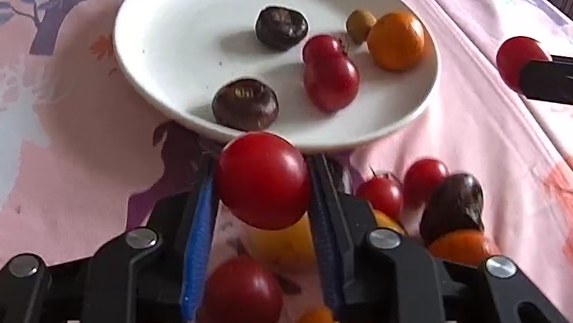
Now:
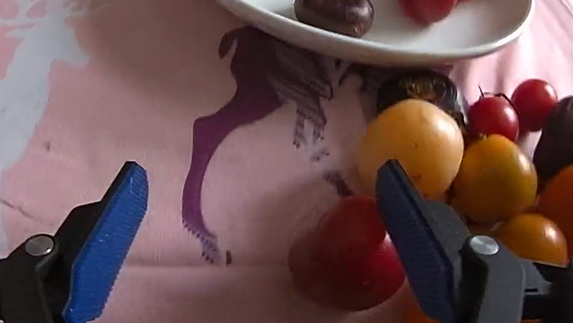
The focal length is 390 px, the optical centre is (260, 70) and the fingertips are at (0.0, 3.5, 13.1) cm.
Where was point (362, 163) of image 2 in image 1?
[250, 233]
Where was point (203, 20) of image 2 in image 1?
[142, 112]
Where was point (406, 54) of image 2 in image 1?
[303, 145]
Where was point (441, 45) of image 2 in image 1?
[339, 133]
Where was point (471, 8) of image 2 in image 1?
[379, 92]
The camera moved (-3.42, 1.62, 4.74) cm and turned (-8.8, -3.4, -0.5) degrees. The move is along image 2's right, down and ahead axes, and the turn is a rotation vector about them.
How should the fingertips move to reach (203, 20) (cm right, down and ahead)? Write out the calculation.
Match in image 1: (142, 112)
Lens distortion: too large to triangulate
Depth by eye ≈ 22.1 cm
Right of the camera = (x - centre x) × depth / focal length = (203 - 260) × 22.1 / 390 = -3.2 cm
Down from the camera = (y - centre y) × depth / focal length = (20 - 70) × 22.1 / 390 = -2.8 cm
From the fingertips = (right, down, depth) - fingertips = (-3.2, -2.8, 22.1) - (0.0, 3.5, 13.1) = (-3.2, -6.3, 9.0) cm
Between the fingers? no
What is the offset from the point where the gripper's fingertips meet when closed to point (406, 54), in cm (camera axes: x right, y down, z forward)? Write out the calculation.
Match in image 1: (303, 145)
Lens distortion: too large to triangulate
Depth by eye ≈ 16.2 cm
Right of the camera ≈ 6.4 cm
Down from the camera ≈ -0.7 cm
From the fingertips = (right, down, depth) - fingertips = (6.4, -0.7, 16.2) - (0.0, 3.5, 13.1) = (6.4, -4.2, 3.1) cm
Between the fingers? no
